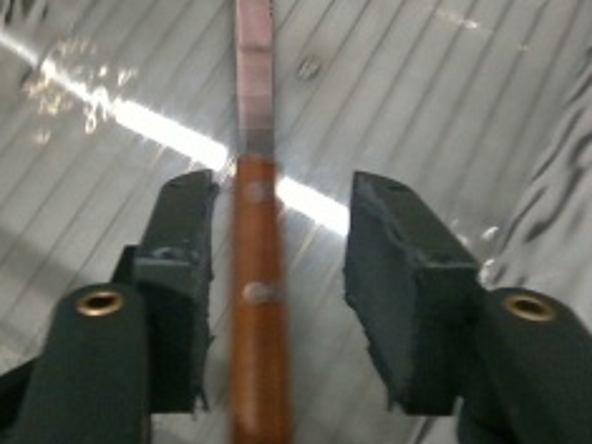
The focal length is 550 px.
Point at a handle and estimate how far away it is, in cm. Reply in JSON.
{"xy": [260, 298], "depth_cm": 14.5}
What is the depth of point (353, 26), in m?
0.18
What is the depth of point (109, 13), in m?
0.18
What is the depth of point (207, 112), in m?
0.17
